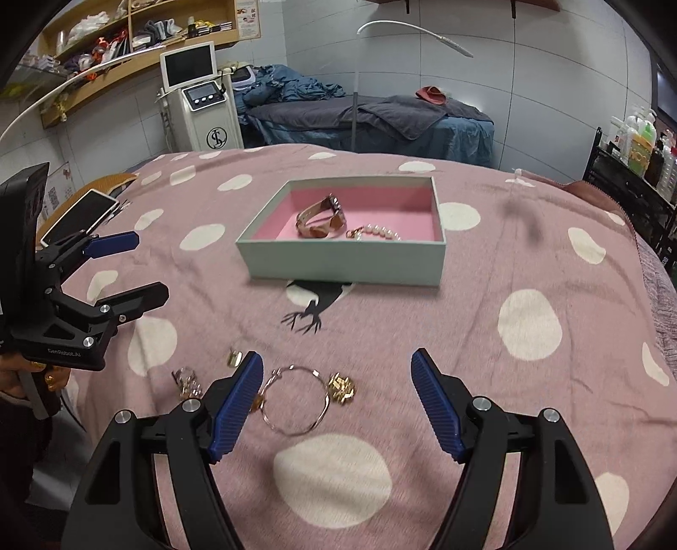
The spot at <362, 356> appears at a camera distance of 18.6 cm.
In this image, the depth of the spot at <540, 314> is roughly 17.6 cm.
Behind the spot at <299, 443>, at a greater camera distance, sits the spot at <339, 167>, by 31.3 cm.
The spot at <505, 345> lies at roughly 16.6 cm from the camera.
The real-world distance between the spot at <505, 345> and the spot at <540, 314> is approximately 5.5 cm.
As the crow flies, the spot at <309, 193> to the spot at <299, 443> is 30.7 cm.
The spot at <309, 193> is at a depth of 34.6 cm.
